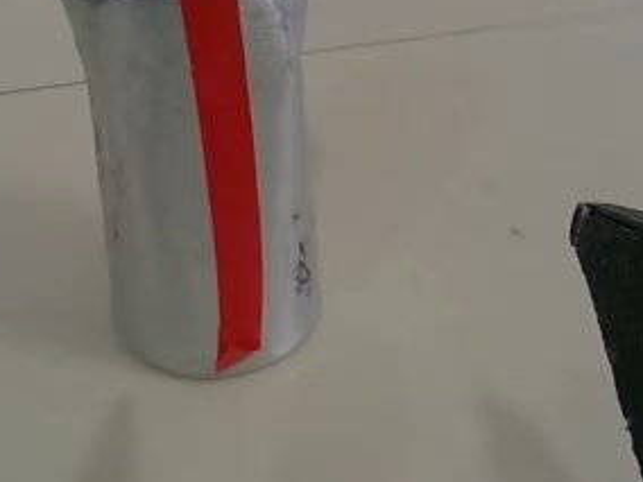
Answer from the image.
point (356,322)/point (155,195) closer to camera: point (155,195)
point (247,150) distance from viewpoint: 17.6 cm
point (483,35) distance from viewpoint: 35.4 cm
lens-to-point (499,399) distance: 20.0 cm
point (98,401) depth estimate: 20.1 cm
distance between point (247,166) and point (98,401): 6.7 cm
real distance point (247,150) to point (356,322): 6.2 cm
